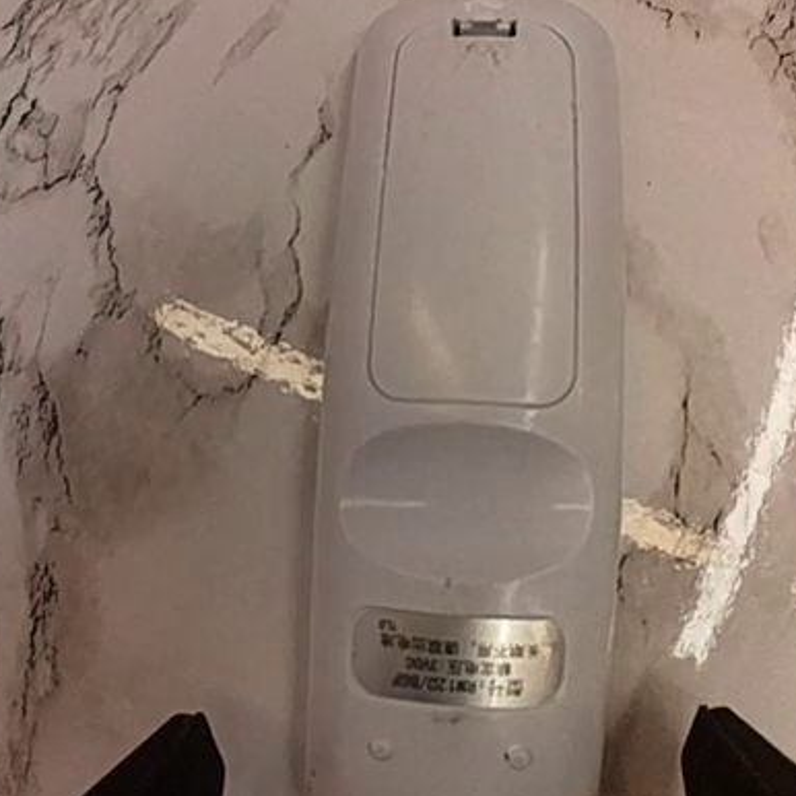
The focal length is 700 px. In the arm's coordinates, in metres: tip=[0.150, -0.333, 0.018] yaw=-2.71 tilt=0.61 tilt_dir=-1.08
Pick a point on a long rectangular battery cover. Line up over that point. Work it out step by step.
Long rectangular battery cover: pixel (473, 215)
Where the gripper would land: (451, 755)
Gap right in the image ≈ 0.006 m
Gap up in the image ≈ 0.077 m
Image right, in the arm's axes = (cos(yaw), sin(yaw)) = (cos(-2.71), sin(-2.71)) = (-0.908, -0.418)
Image up, in the arm's axes = (-sin(yaw), cos(yaw)) = (0.418, -0.908)
Move = gap right · image right + gap up · image up = 0.006 · (-0.908, -0.418) + 0.077 · (0.418, -0.908) = (0.027, -0.072) m
Target = tip + move = (0.150, -0.333) + (0.027, -0.072) = (0.177, -0.405) m
Distance to move = √(0.027² + (-0.072)²) = 0.077 m
Already lined up (within 0.02 m)? 0.077 ≥ 0.02, so no
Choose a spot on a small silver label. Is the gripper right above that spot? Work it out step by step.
Small silver label: pixel (454, 662)
Where the gripper would land: (451, 755)
Gap right in the image ≈ 0.001 m
Gap up in the image ≈ 0.017 m
Image right, in the arm's axes = (cos(yaw), sin(yaw)) = (cos(-2.71), sin(-2.71)) = (-0.908, -0.418)
Image up, in the arm's axes = (-sin(yaw), cos(yaw)) = (0.418, -0.908)
Move = gap right · image right + gap up · image up = 0.001 · (-0.908, -0.418) + 0.017 · (0.418, -0.908) = (0.006, -0.016) m
Target = tip + move = (0.150, -0.333) + (0.006, -0.016) = (0.156, -0.349) m
Distance to move = √(0.006² + (-0.016)²) = 0.017 m
Lined up (within 0.02 m)? 0.017 < 0.02, so yes
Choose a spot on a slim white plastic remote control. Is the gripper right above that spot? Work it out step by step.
Slim white plastic remote control: pixel (460, 401)
Where the gripper would land: (451, 755)
Gap right in the image ≈ 0.004 m
Gap up in the image ≈ 0.051 m
Image right, in the arm's axes = (cos(yaw), sin(yaw)) = (cos(-2.71), sin(-2.71)) = (-0.908, -0.418)
Image up, in the arm's axes = (-sin(yaw), cos(yaw)) = (0.418, -0.908)
Move = gap right · image right + gap up · image up = 0.004 · (-0.908, -0.418) + 0.051 · (0.418, -0.908) = (0.018, -0.048) m
Target = tip + move = (0.150, -0.333) + (0.018, -0.048) = (0.168, -0.381) m
Distance to move = √(0.018² + (-0.048)²) = 0.051 m
Lined up (within 0.02 m)? 0.051 ≥ 0.02, so no
